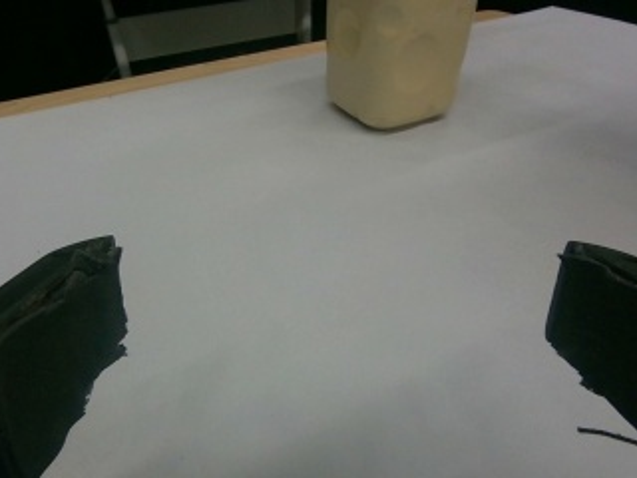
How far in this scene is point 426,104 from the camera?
0.322m

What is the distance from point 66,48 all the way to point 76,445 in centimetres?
163.6

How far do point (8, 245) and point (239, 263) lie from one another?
12.8cm

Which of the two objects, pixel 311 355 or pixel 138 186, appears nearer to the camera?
pixel 311 355

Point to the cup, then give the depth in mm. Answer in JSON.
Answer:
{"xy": [397, 60], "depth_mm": 286}

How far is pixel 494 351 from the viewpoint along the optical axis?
181 millimetres

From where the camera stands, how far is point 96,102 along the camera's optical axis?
1.205 ft

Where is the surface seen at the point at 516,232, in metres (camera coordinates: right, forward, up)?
(0.107, 0.241, 0.004)

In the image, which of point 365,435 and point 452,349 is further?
point 452,349

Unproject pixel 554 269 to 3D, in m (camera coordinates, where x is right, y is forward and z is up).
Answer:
(0.115, 0.218, -0.015)

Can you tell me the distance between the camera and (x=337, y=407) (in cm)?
16.1

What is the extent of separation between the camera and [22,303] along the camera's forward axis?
61 mm

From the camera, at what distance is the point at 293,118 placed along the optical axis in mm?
342

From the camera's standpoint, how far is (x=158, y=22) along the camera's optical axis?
153.6 cm

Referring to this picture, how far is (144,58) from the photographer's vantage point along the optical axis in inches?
62.23

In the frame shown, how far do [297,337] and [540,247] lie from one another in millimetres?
138

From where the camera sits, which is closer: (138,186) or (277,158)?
(138,186)

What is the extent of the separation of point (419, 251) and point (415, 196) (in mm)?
50
